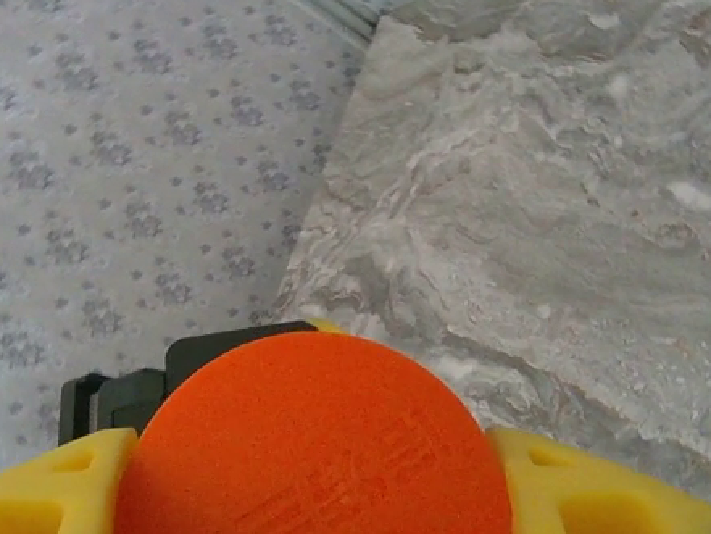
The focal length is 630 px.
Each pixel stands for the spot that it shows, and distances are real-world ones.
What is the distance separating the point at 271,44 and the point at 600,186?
0.481 meters

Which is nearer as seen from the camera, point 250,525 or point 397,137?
point 250,525

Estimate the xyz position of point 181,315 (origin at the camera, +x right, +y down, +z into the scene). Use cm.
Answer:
(-20.5, 5.7, 73.2)

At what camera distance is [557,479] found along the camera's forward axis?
80mm

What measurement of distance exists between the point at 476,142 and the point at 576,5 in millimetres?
137

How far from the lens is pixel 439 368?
19.52 inches

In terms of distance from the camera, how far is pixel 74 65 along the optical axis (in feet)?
2.094

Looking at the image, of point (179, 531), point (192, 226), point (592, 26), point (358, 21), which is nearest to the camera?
point (179, 531)

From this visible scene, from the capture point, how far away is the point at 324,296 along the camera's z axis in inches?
25.60

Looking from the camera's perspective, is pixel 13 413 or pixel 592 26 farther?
pixel 13 413

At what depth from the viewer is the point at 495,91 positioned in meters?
0.564

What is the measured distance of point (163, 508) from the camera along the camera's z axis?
3.08 inches

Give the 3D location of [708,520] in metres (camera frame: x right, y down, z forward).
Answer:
(0.040, 0.029, 0.076)

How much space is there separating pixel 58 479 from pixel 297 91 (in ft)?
2.512

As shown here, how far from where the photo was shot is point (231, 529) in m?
0.078

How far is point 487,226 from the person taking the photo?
51.0 centimetres

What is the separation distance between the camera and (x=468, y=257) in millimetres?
516

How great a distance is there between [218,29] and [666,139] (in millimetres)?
520

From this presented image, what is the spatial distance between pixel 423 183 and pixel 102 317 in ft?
1.236

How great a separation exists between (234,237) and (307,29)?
0.287 meters

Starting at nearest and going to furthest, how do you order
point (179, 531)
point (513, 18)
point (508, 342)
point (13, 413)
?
point (179, 531) < point (508, 342) < point (513, 18) < point (13, 413)

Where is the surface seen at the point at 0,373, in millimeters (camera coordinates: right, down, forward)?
(-364, 110, 623)

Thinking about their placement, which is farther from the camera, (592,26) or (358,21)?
(358,21)
